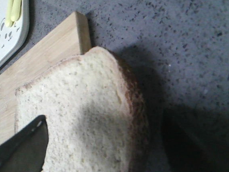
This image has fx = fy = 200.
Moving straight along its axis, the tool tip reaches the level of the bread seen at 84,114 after 0.02 m.
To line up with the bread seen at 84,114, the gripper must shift left.
